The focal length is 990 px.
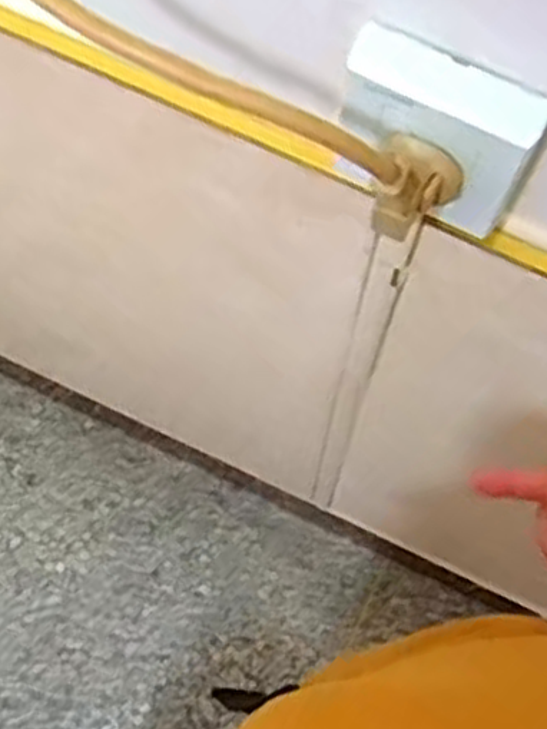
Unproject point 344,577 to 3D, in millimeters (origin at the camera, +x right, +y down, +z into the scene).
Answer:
(99, 299, 1363)

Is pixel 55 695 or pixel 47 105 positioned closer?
pixel 47 105

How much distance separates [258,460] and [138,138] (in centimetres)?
66.7

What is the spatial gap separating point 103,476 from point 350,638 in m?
0.419

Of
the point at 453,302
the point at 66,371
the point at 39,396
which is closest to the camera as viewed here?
the point at 453,302

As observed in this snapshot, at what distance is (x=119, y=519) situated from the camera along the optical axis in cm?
139.6

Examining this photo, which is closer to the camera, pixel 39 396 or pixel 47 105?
pixel 47 105

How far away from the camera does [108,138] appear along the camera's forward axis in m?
0.612

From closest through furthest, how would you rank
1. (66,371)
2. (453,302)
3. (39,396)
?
(453,302) → (66,371) → (39,396)

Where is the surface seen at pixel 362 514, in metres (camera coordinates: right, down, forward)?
(0.112, 0.188, 1.219)

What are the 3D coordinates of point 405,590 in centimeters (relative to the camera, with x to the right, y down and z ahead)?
(18.4, 31.4, 135.0)

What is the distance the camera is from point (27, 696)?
131.4 centimetres

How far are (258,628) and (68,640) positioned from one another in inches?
10.26

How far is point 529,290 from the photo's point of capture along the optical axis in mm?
526

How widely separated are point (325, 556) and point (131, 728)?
1.152ft

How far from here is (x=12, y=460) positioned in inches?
55.95

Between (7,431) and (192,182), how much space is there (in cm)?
91.6

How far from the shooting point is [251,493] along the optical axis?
1.403 m

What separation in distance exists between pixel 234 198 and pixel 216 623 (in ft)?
2.869

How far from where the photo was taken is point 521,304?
54.4 centimetres

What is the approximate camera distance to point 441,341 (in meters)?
0.646

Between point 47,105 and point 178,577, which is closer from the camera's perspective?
point 47,105

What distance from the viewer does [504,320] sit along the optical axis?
0.573 metres
